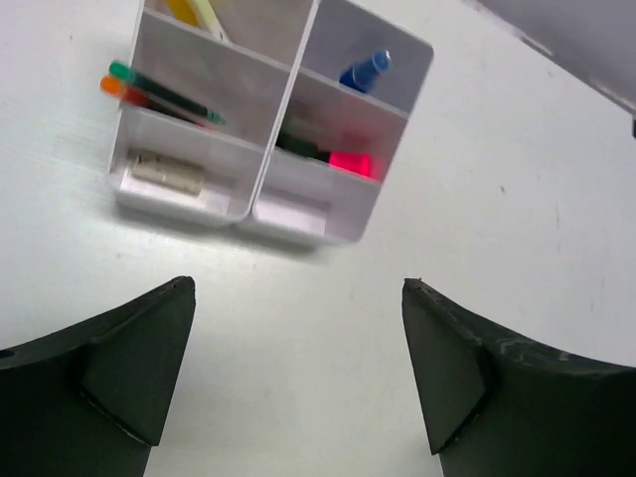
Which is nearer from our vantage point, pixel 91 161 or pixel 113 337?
pixel 113 337

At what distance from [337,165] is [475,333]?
0.814ft

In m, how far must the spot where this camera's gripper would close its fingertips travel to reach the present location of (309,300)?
0.227

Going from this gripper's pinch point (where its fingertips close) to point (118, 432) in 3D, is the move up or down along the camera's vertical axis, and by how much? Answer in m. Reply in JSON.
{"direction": "down", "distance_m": 0.029}

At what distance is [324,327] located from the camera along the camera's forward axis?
0.377m

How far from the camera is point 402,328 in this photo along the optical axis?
0.414 meters

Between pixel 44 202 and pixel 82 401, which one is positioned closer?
pixel 82 401

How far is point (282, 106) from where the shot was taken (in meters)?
0.262

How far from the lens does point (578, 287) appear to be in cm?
54.2

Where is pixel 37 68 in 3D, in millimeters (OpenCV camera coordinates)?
(-210, -134, 296)

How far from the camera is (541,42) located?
0.568m

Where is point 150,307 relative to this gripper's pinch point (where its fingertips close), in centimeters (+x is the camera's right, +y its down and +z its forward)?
(-4.0, 0.2, -4.0)

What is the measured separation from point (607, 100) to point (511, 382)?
2.420 ft

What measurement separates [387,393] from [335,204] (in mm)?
202

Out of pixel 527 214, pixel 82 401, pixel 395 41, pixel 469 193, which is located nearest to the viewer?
pixel 82 401

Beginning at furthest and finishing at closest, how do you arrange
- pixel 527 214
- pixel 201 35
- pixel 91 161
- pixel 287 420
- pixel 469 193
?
pixel 527 214 > pixel 469 193 > pixel 287 420 > pixel 91 161 > pixel 201 35

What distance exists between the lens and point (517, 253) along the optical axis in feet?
1.628

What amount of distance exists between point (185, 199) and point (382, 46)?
0.644ft

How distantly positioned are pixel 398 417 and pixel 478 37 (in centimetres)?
47.5

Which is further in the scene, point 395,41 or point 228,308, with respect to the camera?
point 228,308

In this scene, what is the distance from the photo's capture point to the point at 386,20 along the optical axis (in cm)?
26.3

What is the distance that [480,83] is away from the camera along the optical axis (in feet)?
1.619

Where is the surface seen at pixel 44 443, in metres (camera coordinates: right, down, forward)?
(-0.047, 0.036, 0.069)

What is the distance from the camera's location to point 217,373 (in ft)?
1.091

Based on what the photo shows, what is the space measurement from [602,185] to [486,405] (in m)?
0.663

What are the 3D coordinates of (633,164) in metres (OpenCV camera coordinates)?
(0.524, -0.126, 0.626)

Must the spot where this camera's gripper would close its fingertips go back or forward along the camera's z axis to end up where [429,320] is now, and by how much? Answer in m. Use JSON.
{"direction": "back", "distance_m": 0.035}
